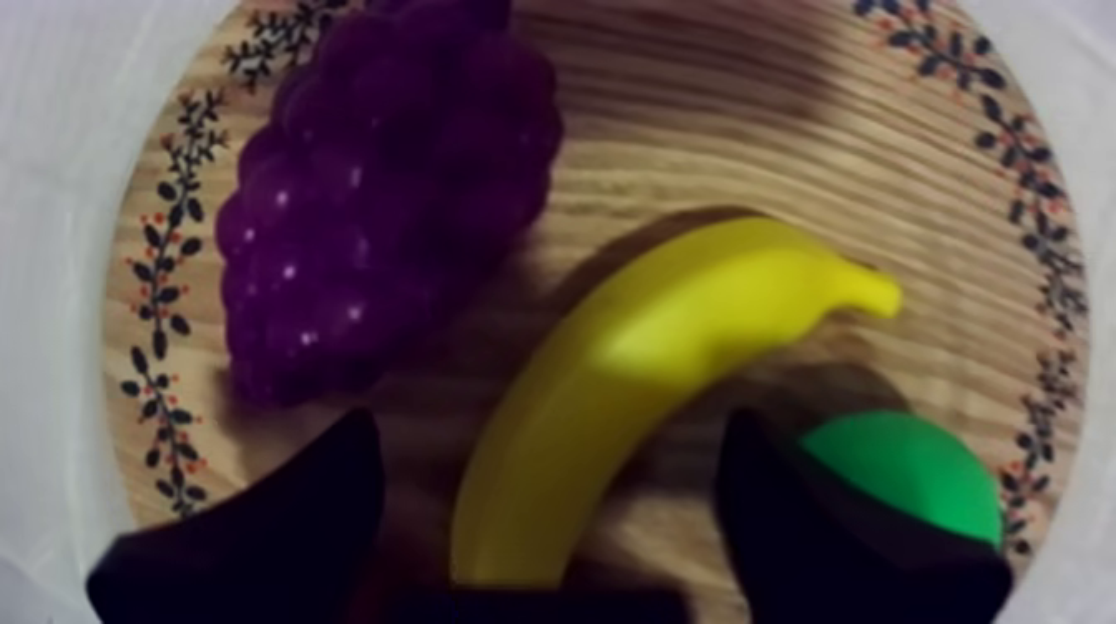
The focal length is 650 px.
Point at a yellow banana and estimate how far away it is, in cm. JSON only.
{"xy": [665, 341], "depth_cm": 13.1}
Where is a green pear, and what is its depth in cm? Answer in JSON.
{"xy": [897, 475], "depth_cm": 12.0}
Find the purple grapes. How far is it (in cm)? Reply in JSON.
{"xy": [374, 199], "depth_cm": 11.6}
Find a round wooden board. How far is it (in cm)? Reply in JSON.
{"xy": [698, 102], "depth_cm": 15.5}
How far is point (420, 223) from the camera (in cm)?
11.8
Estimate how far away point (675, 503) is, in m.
0.17
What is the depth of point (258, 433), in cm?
16.5
